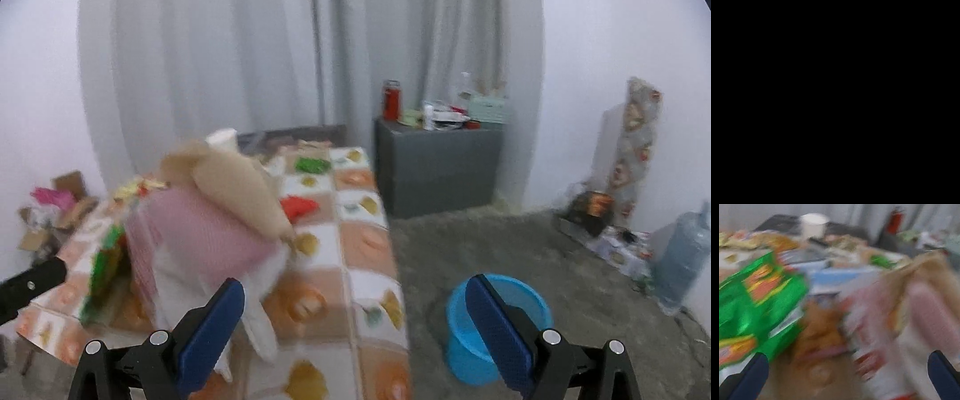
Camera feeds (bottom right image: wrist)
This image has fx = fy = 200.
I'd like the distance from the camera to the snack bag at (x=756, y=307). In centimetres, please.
26.7 centimeters
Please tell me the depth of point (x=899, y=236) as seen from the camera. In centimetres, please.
124.4 centimeters
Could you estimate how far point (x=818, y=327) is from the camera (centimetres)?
27.5 centimeters
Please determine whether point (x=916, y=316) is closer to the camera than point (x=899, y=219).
yep
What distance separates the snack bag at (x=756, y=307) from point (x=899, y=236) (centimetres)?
118.7 centimeters
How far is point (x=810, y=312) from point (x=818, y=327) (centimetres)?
3.0 centimeters
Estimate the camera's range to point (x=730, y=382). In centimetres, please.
7.5 centimeters
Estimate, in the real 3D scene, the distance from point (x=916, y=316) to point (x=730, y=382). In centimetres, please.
17.7 centimeters
